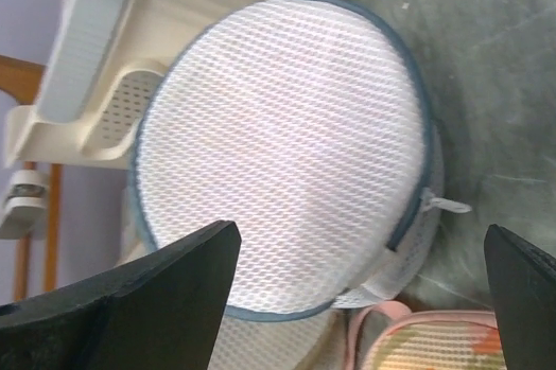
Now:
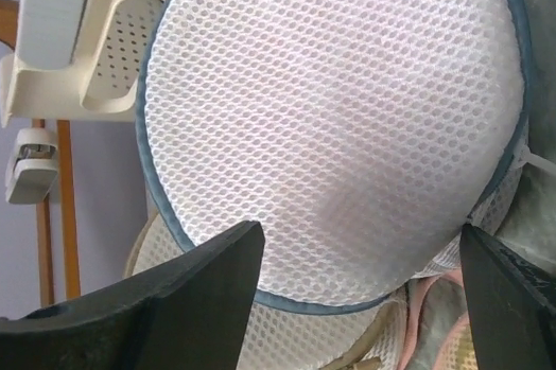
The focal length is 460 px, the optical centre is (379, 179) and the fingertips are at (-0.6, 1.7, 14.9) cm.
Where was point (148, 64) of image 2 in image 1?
[144, 125]
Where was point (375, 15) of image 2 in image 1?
[325, 97]
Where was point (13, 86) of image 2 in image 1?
[24, 134]
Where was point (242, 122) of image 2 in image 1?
[218, 173]
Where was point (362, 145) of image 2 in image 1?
[311, 191]
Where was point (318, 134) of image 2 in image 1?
[278, 182]
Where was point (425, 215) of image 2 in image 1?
[353, 241]
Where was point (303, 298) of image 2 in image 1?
[261, 308]
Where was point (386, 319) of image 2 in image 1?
[326, 346]
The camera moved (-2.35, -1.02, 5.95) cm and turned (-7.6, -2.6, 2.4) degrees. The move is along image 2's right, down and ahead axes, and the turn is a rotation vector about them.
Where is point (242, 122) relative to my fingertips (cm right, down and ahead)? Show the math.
Same point in image 1: (218, 173)
Lens distortion: small
With the camera's turn undone = (218, 173) rotated by (7.6, 2.6, -2.4) degrees = (238, 118)
Shift in x = 238 - 242 = -4 px, too small to triangulate
Depth by eye: about 18.2 cm
Right of the camera = (x - centre x) * depth / focal length = (242 - 379) * 18.2 / 460 = -5.4 cm
Down from the camera = (y - centre y) * depth / focal length = (122 - 179) * 18.2 / 460 = -2.3 cm
From the fingertips = (right, down, depth) - fingertips = (-5.4, -2.3, 18.2) - (-0.6, 1.7, 14.9) = (-4.8, -4.0, 3.3) cm
Between the fingers? no
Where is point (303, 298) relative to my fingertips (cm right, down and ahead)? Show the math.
Same point in image 1: (261, 308)
Lens distortion: small
With the camera's turn undone = (261, 308) rotated by (7.6, 2.6, -2.4) degrees = (290, 247)
Shift in y = 247 - 298 = -51 px
Pixels from centre = 247 - 179 = 68 px
Depth = (focal length * move down - pixels from centre * move ahead) / shift = (460 * (-1.02) - 68 * 5.95) / (-51) = (-469.2 - 404.6) / (-51) = -873.8 / (-51) = 17.1 cm
Right of the camera = (x - centre x) * depth / focal length = (303 - 379) * 17.1 / 460 = -2.8 cm
Down from the camera = (y - centre y) * depth / focal length = (298 - 179) * 17.1 / 460 = 4.4 cm
From the fingertips = (right, down, depth) - fingertips = (-2.8, 4.4, 17.1) - (-0.6, 1.7, 14.9) = (-2.2, 2.7, 2.2) cm
Between the fingers? no
